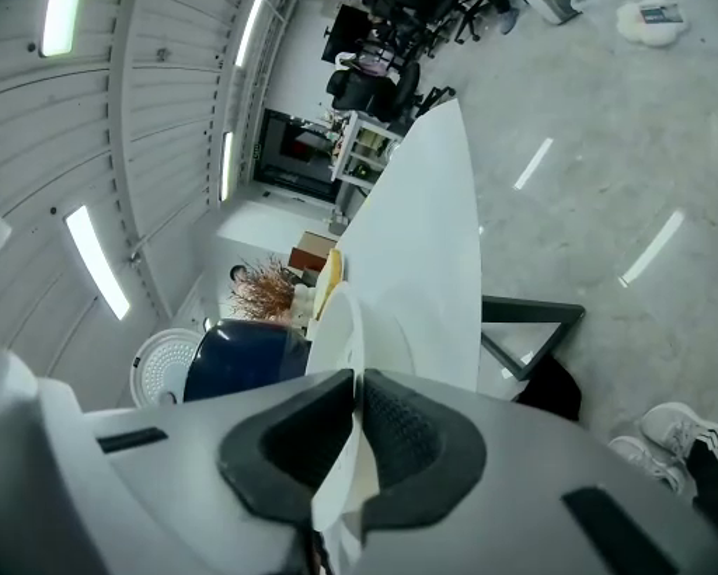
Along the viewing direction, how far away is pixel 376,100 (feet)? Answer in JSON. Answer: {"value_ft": 4.6}
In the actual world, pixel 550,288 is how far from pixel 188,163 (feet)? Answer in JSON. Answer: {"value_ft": 13.1}
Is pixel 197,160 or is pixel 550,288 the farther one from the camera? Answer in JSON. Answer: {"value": "pixel 197,160"}
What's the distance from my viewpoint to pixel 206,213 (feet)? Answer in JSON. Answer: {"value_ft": 10.6}
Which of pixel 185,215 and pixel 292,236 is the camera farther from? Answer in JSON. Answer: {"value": "pixel 292,236"}
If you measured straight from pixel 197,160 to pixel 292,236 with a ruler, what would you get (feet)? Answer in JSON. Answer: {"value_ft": 6.7}
